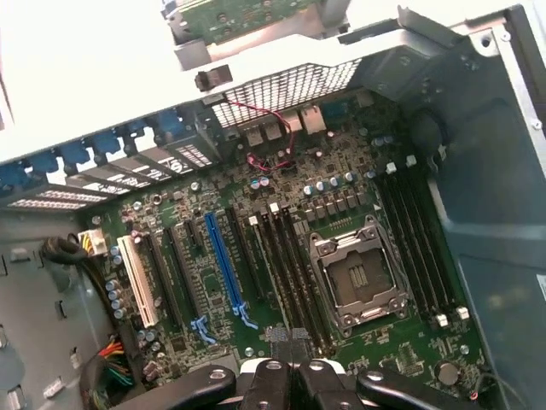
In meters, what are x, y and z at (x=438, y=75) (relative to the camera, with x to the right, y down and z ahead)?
(0.115, -0.093, 0.232)

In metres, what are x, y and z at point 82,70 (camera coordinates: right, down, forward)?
(-0.195, -0.142, 0.342)

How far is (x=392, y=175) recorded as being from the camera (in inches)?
12.65

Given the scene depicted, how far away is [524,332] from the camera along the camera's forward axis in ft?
0.834

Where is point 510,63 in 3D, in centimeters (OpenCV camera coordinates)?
(12.8, -7.8, 17.8)

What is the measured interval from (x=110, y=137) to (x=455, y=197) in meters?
0.275

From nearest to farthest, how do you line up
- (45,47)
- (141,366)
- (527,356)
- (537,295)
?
(537,295) → (527,356) → (141,366) → (45,47)

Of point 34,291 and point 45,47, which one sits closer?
point 34,291

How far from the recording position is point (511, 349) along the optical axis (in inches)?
10.95

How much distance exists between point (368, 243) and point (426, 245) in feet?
0.186

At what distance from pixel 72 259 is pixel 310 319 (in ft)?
0.694

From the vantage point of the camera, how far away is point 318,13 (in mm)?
341

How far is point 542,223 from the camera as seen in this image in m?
0.202

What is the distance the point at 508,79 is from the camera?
179 mm

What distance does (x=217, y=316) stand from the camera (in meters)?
0.320

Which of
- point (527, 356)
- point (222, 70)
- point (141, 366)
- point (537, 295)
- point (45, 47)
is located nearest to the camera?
point (222, 70)

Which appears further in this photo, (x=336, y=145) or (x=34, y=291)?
(x=336, y=145)

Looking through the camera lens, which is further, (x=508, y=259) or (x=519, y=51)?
(x=508, y=259)

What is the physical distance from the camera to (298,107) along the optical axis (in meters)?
0.294

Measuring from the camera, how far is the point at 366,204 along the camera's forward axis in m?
0.324

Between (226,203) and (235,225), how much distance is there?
25 mm

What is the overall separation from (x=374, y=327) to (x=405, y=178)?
0.146m

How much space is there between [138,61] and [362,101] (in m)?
0.229
